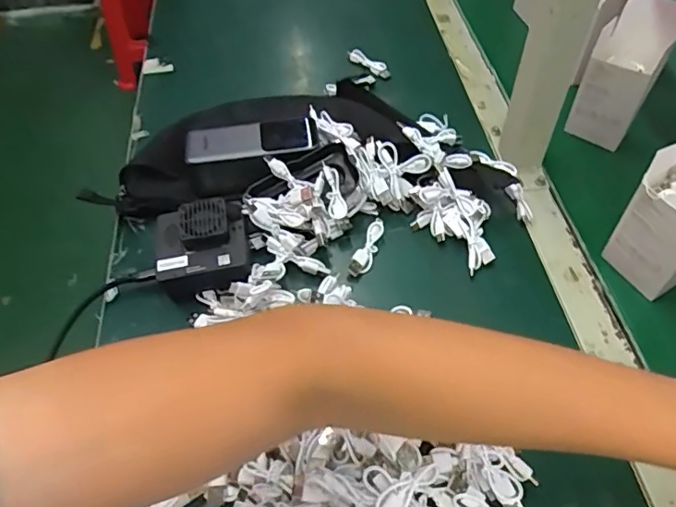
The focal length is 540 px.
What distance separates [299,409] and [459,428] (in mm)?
82

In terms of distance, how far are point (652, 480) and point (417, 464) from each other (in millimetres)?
170

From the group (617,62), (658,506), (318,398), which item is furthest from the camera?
(617,62)

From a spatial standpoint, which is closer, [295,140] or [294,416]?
[294,416]

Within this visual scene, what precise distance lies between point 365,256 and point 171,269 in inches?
6.68

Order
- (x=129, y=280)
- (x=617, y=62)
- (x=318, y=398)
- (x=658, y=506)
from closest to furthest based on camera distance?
(x=318, y=398), (x=658, y=506), (x=129, y=280), (x=617, y=62)

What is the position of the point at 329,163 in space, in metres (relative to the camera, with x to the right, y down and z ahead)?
(-0.008, -0.088, 0.535)

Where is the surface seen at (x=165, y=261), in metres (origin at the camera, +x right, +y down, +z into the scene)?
(-0.145, 0.007, 0.467)

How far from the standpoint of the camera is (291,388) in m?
0.254

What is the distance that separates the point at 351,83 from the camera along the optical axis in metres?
0.625

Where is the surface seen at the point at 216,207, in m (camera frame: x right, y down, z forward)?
(-0.105, -0.040, 0.479)

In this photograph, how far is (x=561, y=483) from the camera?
1.226 feet

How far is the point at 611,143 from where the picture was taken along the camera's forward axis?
58.4 cm

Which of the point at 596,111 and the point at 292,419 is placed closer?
the point at 292,419

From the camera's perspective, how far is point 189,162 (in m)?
0.528

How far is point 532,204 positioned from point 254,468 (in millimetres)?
361

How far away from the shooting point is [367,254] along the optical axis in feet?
1.660

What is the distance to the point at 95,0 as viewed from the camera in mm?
1853

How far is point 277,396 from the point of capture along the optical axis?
252mm

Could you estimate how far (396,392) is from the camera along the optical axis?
265 millimetres

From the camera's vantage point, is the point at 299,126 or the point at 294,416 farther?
the point at 299,126

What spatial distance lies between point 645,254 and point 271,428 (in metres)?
0.370

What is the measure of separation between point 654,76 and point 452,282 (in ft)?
0.975
